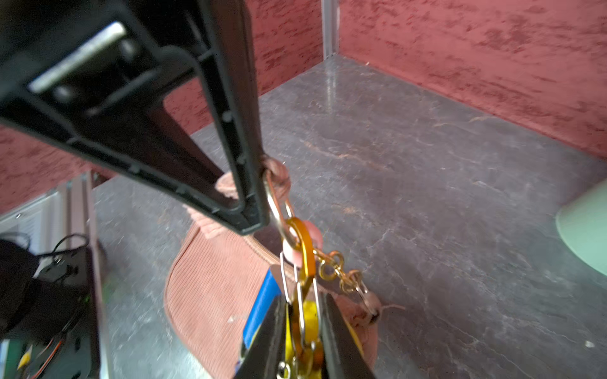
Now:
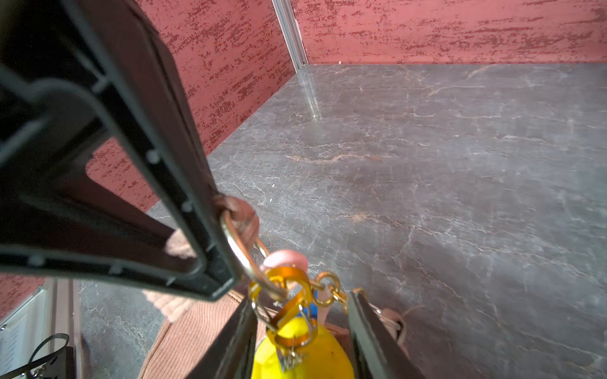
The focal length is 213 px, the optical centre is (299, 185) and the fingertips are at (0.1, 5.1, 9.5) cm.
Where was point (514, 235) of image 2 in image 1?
[456, 255]
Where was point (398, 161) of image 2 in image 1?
[392, 175]
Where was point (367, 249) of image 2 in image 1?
[349, 236]
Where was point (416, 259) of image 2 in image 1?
[384, 253]
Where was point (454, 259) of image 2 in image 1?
[410, 260]
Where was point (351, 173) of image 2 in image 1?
[352, 173]
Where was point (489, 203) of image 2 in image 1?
[448, 228]
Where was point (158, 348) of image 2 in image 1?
[182, 257]
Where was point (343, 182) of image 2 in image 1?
[343, 178]
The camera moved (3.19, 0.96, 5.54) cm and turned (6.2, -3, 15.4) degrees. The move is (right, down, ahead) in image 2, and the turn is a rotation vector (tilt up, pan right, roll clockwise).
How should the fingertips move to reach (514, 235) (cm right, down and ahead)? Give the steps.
In image 1: (456, 255)
Lens distortion: small, but non-square pixels can throw off triangulation
Depth by eye ≈ 20.5 cm
Right of the camera ≈ 20.7 cm
Down from the camera ≈ 4.5 cm
From the fingertips = (right, down, depth) − fingertips = (20.7, 4.5, 20.5) − (0.1, 5.1, 9.5) = (20.6, -0.6, 11.0) cm
Between the fingers? no
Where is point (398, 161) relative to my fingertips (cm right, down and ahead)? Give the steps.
In image 1: (392, 175)
Lens distortion: small, but non-square pixels can throw off triangulation
Depth by eye ≈ 30.5 cm
Right of the camera ≈ 14.1 cm
Down from the camera ≈ -3.2 cm
From the fingertips = (right, down, depth) − fingertips = (14.1, -3.2, 30.5) − (0.1, 5.1, 9.5) = (14.0, -8.3, 21.0) cm
Between the fingers? no
